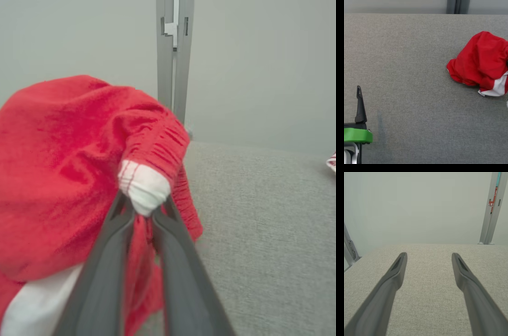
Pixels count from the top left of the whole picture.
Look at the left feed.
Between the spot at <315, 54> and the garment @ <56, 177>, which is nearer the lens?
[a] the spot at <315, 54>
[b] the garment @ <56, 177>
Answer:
b
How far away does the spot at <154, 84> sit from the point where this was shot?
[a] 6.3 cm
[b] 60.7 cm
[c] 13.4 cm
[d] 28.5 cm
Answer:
b
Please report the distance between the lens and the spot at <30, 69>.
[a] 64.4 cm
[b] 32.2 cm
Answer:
a
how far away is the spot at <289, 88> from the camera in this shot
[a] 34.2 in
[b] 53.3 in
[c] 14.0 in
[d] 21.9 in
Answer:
d
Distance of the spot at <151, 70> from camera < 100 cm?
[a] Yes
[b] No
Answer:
a
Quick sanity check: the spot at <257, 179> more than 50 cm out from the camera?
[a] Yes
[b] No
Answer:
b
